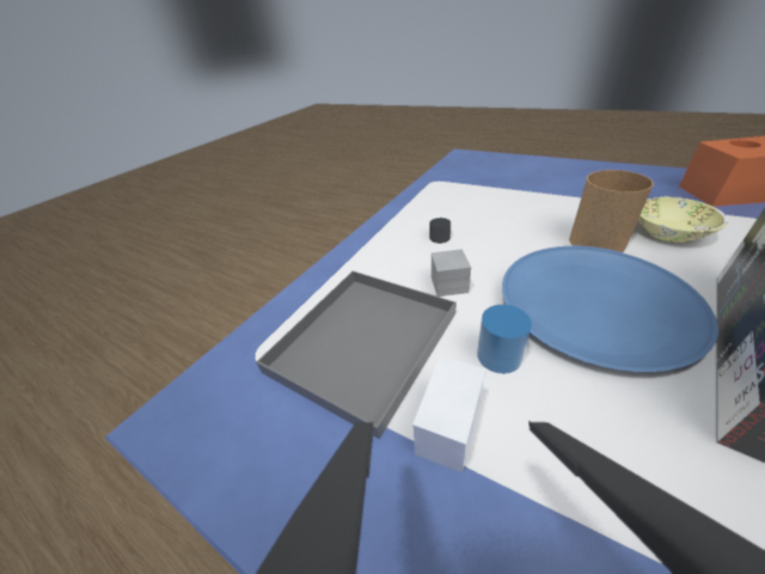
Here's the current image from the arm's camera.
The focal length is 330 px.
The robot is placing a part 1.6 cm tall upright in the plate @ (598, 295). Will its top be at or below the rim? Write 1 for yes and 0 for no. 0
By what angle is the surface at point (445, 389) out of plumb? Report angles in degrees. 90°.
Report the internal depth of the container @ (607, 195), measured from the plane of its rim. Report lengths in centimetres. 7.2 cm.
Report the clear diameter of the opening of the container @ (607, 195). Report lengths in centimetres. 5.5 cm.
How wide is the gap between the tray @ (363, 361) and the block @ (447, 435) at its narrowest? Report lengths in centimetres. 1.9 cm.
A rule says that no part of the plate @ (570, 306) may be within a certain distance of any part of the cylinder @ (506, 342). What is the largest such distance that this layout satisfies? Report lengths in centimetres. 1.2 cm.
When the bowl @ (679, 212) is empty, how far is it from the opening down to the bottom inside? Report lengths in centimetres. 2.0 cm.
